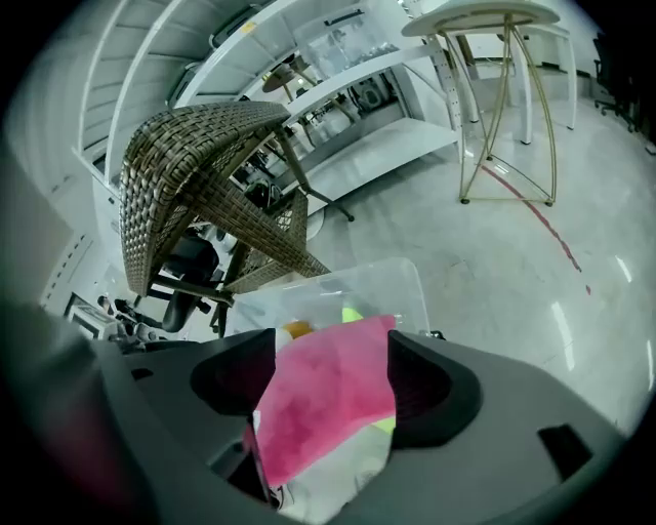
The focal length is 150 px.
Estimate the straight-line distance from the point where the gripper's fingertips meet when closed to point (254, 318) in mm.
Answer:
538

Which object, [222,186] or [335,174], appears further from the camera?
[335,174]

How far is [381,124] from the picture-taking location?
94.1cm

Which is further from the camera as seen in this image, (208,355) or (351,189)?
(351,189)

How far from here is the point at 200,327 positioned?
137.4 cm

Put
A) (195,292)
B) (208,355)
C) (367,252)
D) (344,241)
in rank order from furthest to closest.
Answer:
1. (344,241)
2. (367,252)
3. (195,292)
4. (208,355)

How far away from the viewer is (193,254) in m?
0.730

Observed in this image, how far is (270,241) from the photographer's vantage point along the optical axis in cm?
28.2

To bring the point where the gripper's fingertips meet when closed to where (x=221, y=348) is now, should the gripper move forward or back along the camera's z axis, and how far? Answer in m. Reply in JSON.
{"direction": "back", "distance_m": 0.057}

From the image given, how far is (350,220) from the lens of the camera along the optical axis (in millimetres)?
873

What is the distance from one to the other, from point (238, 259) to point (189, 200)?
514 mm

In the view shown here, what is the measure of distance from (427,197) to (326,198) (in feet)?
1.644

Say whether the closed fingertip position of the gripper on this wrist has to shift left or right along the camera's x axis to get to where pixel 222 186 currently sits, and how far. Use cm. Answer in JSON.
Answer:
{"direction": "left", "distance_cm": 14.1}

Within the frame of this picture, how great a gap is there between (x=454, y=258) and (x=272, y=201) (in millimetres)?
1089

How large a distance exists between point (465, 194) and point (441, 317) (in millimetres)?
544

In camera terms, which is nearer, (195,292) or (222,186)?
(222,186)

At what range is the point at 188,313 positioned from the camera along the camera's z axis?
0.587 m

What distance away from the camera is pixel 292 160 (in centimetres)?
51.9

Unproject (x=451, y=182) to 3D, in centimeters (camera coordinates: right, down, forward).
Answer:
(62.0, -38.8, 61.3)

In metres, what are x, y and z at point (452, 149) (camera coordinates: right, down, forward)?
(0.782, -0.692, 0.697)

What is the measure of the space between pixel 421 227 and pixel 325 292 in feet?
1.666

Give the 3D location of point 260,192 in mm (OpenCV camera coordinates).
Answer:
(-482, -476, 1008)

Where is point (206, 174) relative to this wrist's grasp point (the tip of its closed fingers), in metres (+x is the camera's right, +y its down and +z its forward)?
(-0.153, -0.164, 0.052)

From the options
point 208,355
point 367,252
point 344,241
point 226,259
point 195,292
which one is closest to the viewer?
point 208,355

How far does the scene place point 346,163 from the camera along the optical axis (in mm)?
898

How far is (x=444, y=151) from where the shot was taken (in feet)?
2.391

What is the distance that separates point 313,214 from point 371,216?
46.5cm
